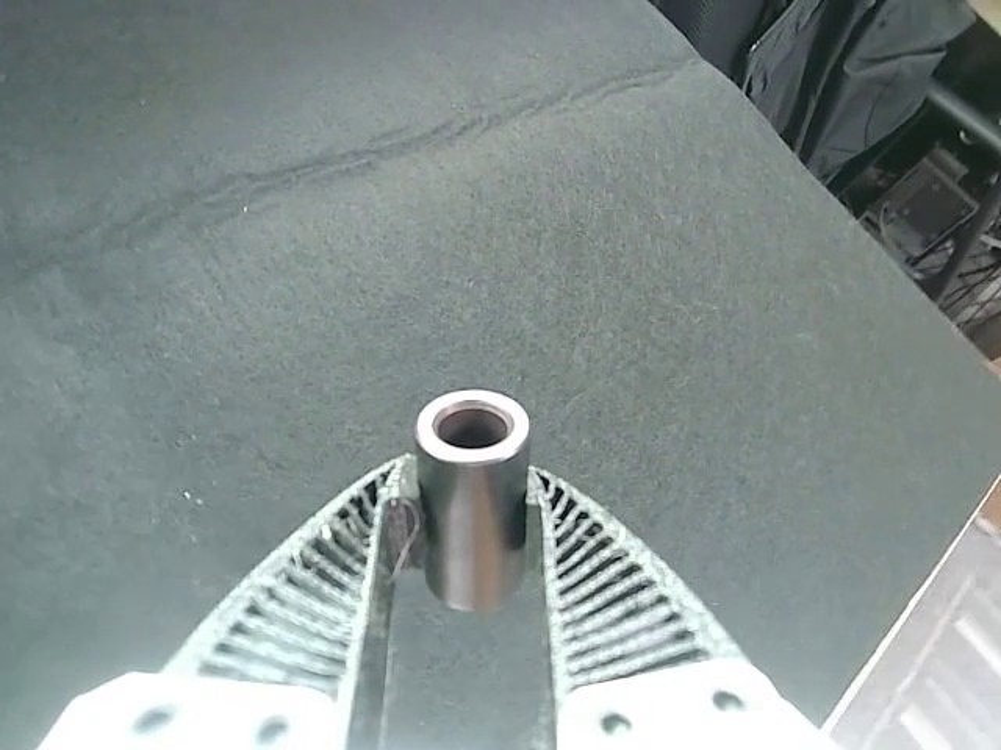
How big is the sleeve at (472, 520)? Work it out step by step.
Physical size ≈ 4.1 cm
Edge pixels: (472, 389), (472, 610)
Size in the image = 610 − 389 = 221 px
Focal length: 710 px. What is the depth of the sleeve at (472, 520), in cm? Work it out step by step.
Distance from the camera = focal length × physical size / size in the image = 710 × 4.1 / 221 = 13.2 cm
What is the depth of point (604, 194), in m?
0.375
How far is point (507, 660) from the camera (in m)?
0.243
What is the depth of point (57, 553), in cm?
21.5
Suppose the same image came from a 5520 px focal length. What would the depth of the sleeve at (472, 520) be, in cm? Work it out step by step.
Distance from the camera = focal length × physical size / size in the image = 5520 × 4.1 / 221 = 102.4 cm
